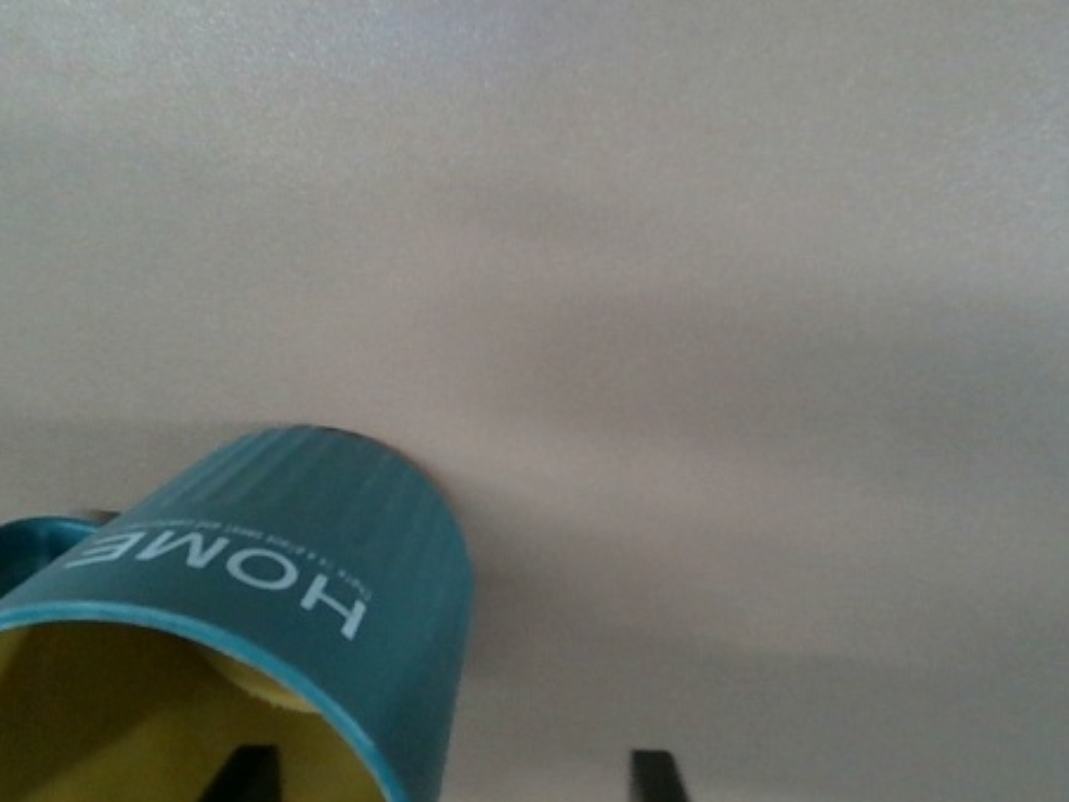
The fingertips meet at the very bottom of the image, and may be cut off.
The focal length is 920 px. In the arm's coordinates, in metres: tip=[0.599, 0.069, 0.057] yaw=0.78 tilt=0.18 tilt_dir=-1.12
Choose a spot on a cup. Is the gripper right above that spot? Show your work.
Cup: at (268, 564)
Going straight down, the gripper lands at: (461, 793)
Offset right in the picture ~ -0.026 m
Offset up in the picture ~ 0.051 m
Picture right, in the arm's axes = (cos(yaw), sin(yaw)) = (cos(0.78), sin(0.78)) = (0.711, 0.703)
Picture up, in the arm's axes = (-sin(yaw), cos(yaw)) = (-0.703, 0.711)
Move = offset right * picture right + offset up * picture up = -0.026 * (0.711, 0.703) + 0.051 * (-0.703, 0.711) = (-0.054, 0.018) m
Goal = tip + move = (0.599, 0.069) + (-0.054, 0.018) = (0.545, 0.087) m
Length of the move = sqrt((-0.054)**2 + 0.018**2) = 0.057 m
Lined up (within 0.02 m)? 0.057 >= 0.02, so no
